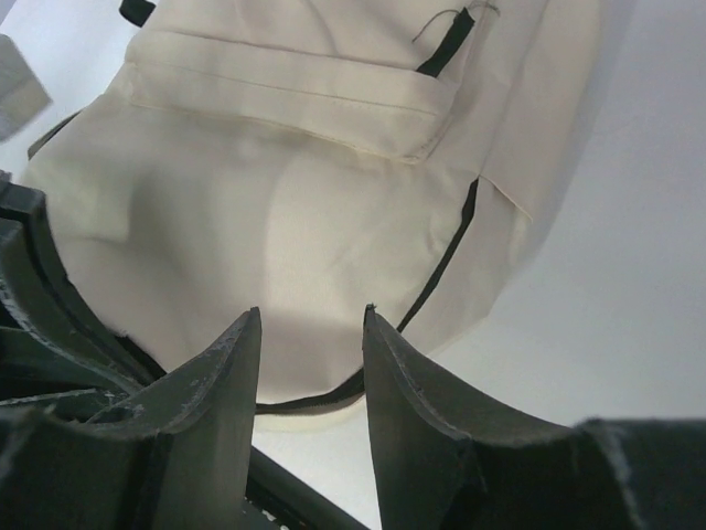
Looking through the camera, pixel column 256, row 258 is about 27 centimeters away.
Measured from the camera, pixel column 595, row 264 is 32 centimeters away.
Pixel column 256, row 258 and pixel column 391, row 500 are 19 centimeters apart.
